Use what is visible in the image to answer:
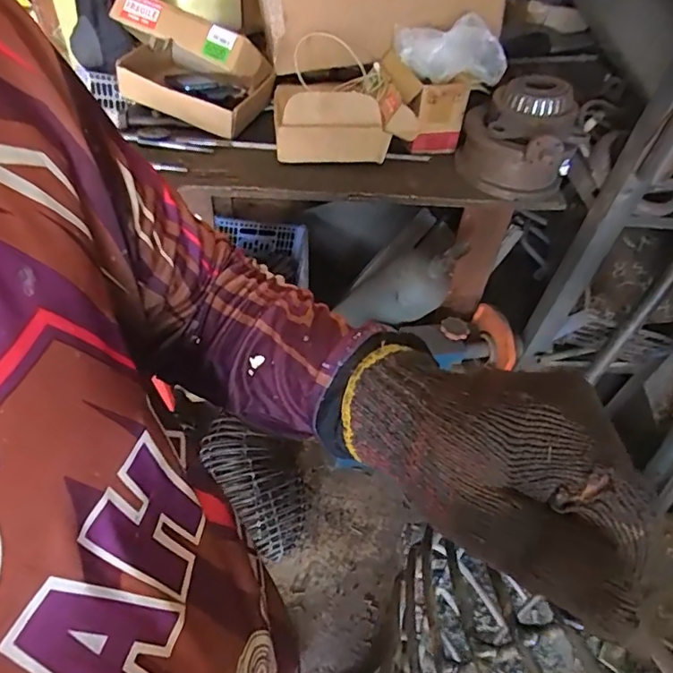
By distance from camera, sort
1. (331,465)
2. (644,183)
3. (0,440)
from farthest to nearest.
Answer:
(331,465) → (644,183) → (0,440)

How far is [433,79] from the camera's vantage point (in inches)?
40.94

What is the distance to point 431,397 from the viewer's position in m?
0.237

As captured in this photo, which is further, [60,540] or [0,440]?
[60,540]

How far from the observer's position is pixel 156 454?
9.64 inches

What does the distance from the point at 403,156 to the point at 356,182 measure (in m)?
0.165

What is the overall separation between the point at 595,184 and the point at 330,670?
1.165m

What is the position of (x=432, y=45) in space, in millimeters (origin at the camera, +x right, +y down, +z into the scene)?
(192, -580, 1026)

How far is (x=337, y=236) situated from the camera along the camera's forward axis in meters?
1.777

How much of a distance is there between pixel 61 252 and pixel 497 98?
1016 mm

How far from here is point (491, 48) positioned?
3.387 feet

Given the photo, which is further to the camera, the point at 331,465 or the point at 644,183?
the point at 331,465

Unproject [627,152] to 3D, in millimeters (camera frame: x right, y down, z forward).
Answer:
(519, -328, 919)

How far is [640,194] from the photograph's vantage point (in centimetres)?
92.2

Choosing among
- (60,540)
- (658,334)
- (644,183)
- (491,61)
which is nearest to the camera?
(60,540)

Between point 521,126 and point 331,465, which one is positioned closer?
point 521,126

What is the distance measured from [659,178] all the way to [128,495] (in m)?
0.965

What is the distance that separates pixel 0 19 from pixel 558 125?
0.970m

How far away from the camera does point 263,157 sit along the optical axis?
104.3 cm

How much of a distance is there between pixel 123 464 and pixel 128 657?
0.085 meters

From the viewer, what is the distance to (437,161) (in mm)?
1123

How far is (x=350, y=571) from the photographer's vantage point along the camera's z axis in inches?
49.93

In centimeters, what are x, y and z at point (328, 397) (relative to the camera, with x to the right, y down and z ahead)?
(-0.4, 3.2, 26.7)
